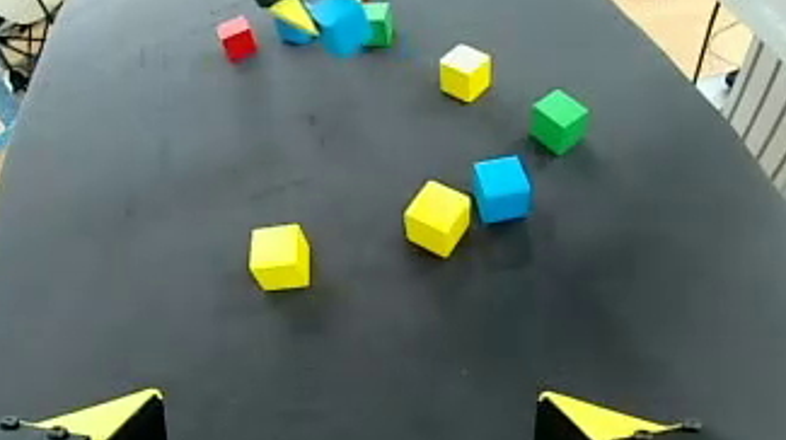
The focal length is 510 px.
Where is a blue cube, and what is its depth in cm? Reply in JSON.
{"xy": [504, 192], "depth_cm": 30.5}
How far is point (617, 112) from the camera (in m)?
0.362
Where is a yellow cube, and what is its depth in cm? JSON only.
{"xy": [438, 209], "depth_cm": 30.6}
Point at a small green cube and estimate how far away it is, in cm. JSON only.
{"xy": [385, 27], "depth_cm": 44.0}
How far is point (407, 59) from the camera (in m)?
0.440
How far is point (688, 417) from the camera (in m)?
0.226
